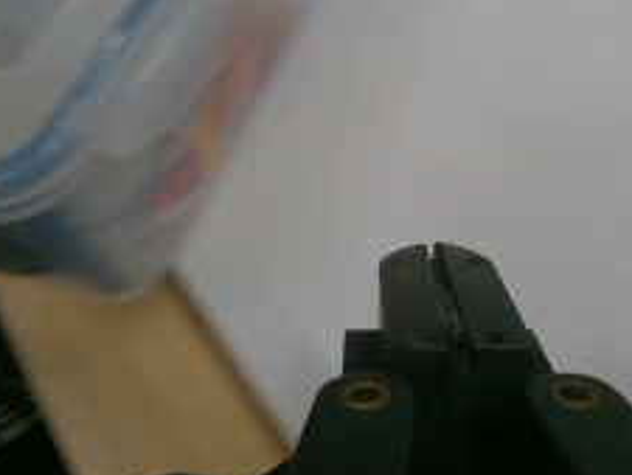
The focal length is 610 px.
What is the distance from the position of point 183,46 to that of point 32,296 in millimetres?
99

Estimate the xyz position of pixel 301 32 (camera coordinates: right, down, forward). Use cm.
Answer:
(-0.5, -7.6, 23.3)

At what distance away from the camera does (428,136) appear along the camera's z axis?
19.9 cm

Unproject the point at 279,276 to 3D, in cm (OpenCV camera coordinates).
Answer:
(-1.0, 1.2, 18.1)

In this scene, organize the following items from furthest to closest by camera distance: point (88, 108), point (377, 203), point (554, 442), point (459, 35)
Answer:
point (459, 35) > point (377, 203) > point (88, 108) > point (554, 442)

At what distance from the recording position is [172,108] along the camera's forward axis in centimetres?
16.1

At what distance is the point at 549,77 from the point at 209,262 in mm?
129

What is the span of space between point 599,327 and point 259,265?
0.098 m

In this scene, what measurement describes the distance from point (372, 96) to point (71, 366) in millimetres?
128

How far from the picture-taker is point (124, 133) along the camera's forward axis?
5.73 inches

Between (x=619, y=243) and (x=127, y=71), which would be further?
(x=619, y=243)

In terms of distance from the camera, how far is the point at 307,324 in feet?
0.563

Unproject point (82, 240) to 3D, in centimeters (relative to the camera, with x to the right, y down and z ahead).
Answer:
(-5.5, 0.1, 15.3)

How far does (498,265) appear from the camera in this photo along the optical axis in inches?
6.72

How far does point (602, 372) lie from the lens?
150 mm

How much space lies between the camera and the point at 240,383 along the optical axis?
0.167 metres

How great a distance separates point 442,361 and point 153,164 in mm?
106

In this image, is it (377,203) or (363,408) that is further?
(377,203)

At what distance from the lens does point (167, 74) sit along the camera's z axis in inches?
6.07

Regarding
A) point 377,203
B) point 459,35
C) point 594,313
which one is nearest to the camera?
point 594,313

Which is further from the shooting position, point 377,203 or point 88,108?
point 377,203

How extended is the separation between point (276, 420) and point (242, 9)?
4.61 inches

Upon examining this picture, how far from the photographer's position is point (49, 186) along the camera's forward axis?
135 millimetres
